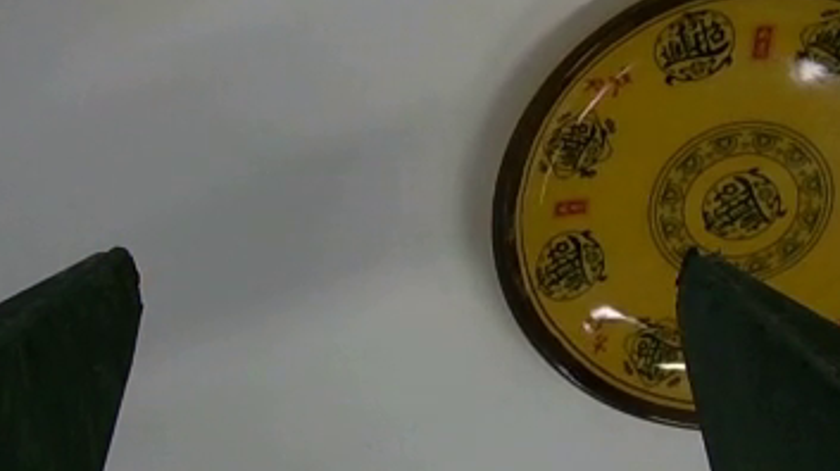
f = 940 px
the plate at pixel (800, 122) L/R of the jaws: Right
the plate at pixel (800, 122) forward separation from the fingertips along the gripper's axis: 10 centimeters
